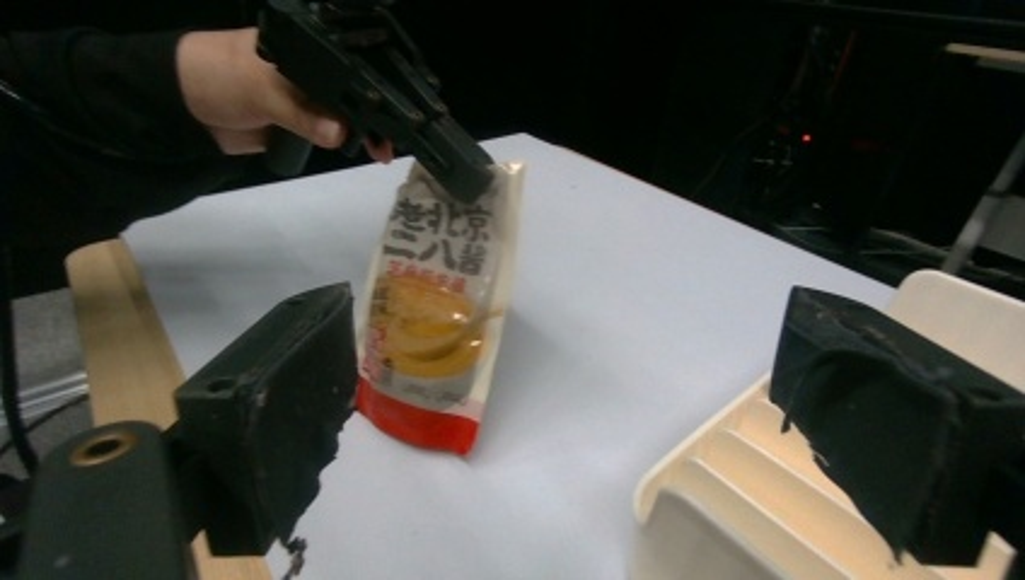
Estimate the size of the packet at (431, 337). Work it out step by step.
True size ≈ 13.2 cm
Endpoints: (415, 444), (452, 200)
Apparent size = √((452 - 415)² + (444 - 200)²) = 247 px
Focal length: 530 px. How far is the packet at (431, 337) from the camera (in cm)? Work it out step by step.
Distance from the camera = focal length · true size / apparent size = 530 · 13.2 / 247 = 28.3 cm
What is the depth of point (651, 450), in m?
0.292
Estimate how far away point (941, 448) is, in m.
0.062
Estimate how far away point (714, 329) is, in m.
0.387
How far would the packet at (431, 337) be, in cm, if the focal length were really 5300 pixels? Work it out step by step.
Distance from the camera = focal length · true size / apparent size = 5300 · 13.2 / 247 = 283.2 cm
